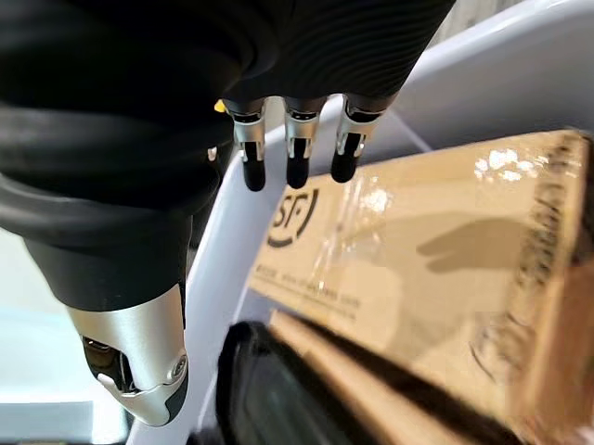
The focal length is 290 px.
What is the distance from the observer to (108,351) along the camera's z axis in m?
0.076

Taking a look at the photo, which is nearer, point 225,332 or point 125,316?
point 125,316

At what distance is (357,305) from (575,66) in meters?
0.192

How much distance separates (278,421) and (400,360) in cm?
17.5

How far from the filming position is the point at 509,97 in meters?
0.191

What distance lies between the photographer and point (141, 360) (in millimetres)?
78

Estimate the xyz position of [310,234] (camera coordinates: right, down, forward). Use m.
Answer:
(0.028, -0.003, 0.301)

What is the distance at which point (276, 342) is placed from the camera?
1.109ft

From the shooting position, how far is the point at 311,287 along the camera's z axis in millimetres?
271

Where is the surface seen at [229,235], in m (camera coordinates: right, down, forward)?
(-0.076, -0.001, 0.416)

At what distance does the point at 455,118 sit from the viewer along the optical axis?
21.8cm

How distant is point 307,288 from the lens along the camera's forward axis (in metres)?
0.275

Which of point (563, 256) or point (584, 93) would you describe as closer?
point (563, 256)

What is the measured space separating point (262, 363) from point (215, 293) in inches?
5.02

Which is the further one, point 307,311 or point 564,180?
point 307,311

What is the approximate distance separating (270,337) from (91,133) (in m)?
0.335

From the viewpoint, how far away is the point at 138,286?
0.066m
